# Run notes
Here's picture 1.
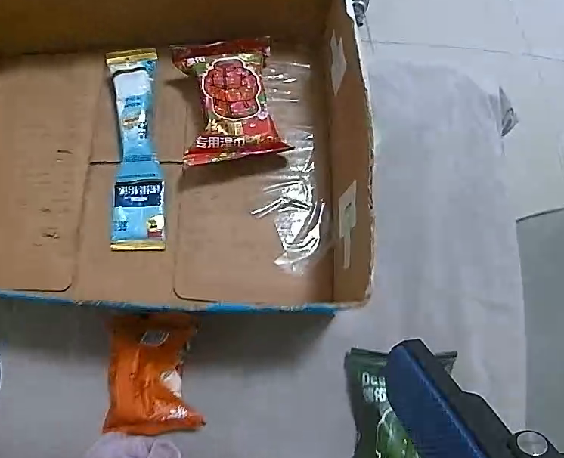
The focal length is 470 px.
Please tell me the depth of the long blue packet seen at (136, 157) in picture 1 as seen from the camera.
0.345 m

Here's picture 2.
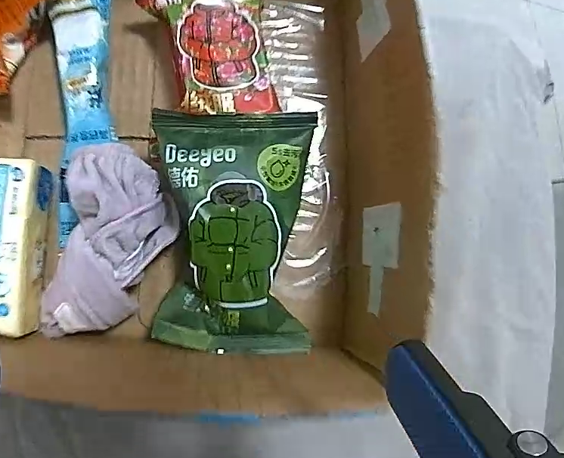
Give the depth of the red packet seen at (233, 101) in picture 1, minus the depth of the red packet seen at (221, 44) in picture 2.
0.105 m

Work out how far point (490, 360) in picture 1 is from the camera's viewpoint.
0.342 m

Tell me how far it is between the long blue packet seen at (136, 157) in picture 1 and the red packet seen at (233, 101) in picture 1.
0.087 m

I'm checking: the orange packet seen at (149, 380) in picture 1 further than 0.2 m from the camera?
yep

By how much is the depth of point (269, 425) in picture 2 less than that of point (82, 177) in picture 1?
0.095 m

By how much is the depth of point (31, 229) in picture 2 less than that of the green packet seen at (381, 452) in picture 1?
0.084 m

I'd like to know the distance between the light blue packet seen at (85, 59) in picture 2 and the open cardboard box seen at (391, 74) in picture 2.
0.165 m

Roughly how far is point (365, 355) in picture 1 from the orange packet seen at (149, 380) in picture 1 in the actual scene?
0.156 m

